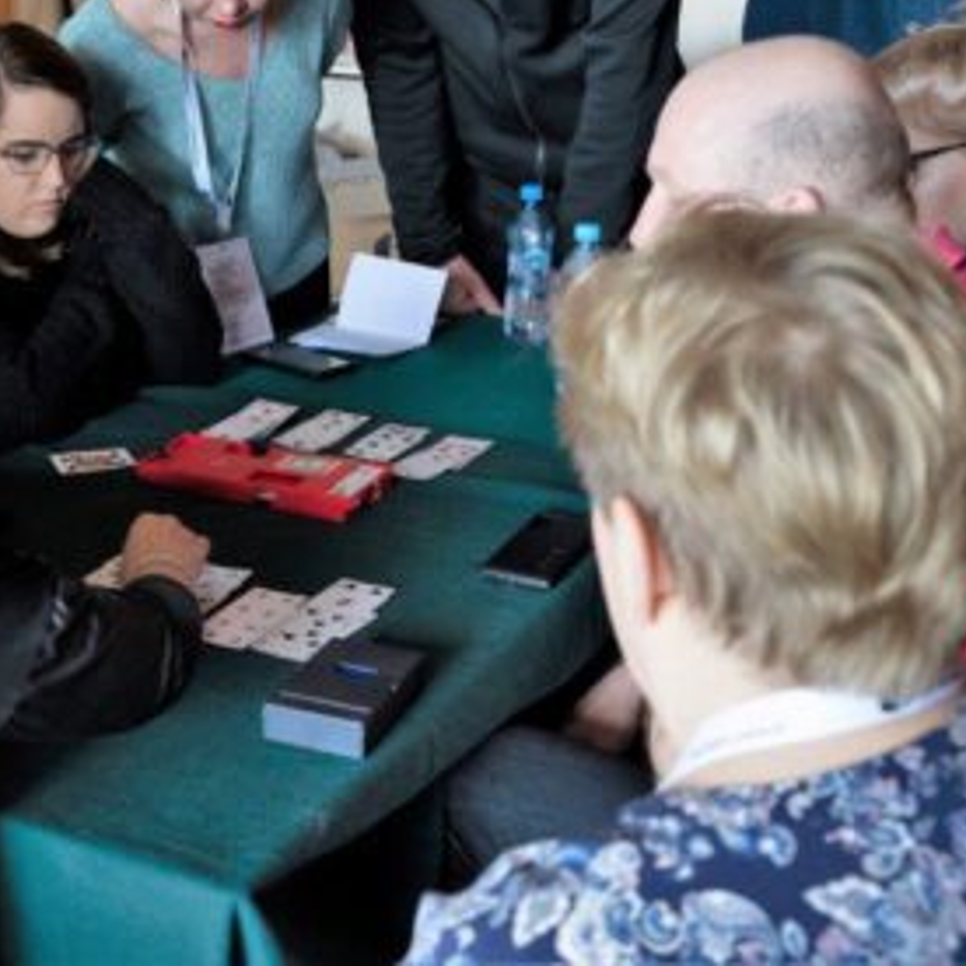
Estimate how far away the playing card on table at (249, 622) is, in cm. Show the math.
Opposite edges: (211, 645), (302, 594)
Actual span ≈ 9.7 cm
Span in the image = √((302 − 211)² + (645 − 594)²) = 104 px
Focal length ≈ 1740 px
Depth = focal length × actual span / span in the image = 1740 × 9.7 / 104 = 162.3 cm
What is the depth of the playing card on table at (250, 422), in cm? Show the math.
Opposite edges: (200, 432), (299, 410)
Actual span ≈ 12.5 cm
Span in the image = √((299 − 200)² + (432 − 410)²) = 101 px
Depth = focal length × actual span / span in the image = 1740 × 12.5 / 101 = 215.3 cm
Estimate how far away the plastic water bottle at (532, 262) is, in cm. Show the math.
Opposite edges: (535, 181), (526, 342)
Actual span ≈ 25.5 cm
Span in the image = √((535 − 526)² + (342 − 181)²) = 161 px
Depth = focal length × actual span / span in the image = 1740 × 25.5 / 161 = 275.6 cm
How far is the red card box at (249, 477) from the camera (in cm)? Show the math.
Opposite edges: (141, 458), (378, 498)
Actual span ≈ 26.8 cm
Span in the image = √((378 − 141)² + (498 − 458)²) = 240 px
Depth = focal length × actual span / span in the image = 1740 × 26.8 / 240 = 194.3 cm
